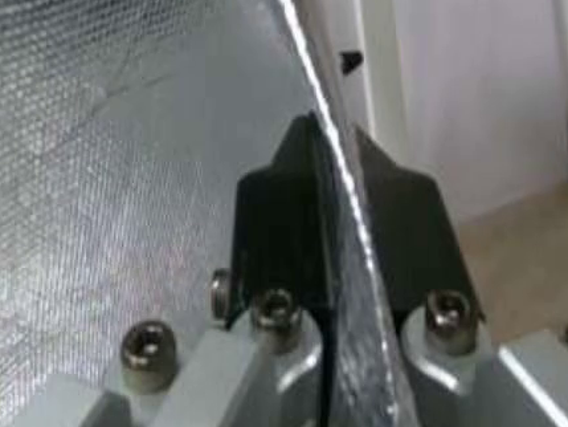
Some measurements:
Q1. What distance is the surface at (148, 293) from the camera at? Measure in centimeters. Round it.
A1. 18 cm or so.

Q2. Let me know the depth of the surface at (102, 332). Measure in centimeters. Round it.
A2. Approximately 18 cm.

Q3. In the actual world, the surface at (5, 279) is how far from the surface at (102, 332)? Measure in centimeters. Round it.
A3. roughly 3 cm

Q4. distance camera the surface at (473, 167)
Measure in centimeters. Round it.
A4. It's 143 cm away.

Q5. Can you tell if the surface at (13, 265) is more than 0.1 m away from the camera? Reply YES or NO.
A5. YES

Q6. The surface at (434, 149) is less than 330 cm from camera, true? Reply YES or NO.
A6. YES

